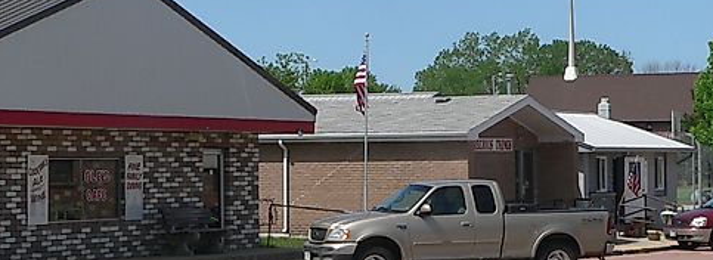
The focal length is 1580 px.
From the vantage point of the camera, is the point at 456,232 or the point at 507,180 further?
the point at 507,180

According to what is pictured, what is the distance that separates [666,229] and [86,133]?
1845 centimetres

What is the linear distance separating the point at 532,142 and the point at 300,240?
8301 mm

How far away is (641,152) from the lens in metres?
46.4

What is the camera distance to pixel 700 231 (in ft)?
127

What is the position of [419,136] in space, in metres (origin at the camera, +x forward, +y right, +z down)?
(38.29, 1.54, 0.16)

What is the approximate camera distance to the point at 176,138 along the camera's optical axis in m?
29.7

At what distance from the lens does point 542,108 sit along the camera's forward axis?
40.2m

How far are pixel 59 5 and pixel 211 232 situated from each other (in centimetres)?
606

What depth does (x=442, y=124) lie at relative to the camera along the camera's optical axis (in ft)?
127

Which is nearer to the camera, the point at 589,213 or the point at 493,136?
the point at 589,213

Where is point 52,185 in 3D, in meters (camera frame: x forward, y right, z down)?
(27.34, -5.18, 0.95)

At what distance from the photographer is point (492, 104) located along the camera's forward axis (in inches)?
1599

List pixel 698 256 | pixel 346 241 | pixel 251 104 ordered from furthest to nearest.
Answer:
1. pixel 698 256
2. pixel 251 104
3. pixel 346 241

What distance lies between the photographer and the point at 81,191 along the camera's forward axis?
2792 centimetres

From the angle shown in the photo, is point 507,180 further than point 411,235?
Yes

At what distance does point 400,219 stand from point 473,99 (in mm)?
16507

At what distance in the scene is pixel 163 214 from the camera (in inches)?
1154

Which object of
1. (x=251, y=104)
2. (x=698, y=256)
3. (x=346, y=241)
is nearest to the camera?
(x=346, y=241)

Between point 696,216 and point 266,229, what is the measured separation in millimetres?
10920

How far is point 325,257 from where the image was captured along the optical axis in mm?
25442

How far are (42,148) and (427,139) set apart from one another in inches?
526

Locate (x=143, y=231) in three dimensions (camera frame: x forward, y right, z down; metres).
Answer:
(29.08, -3.86, 1.84)
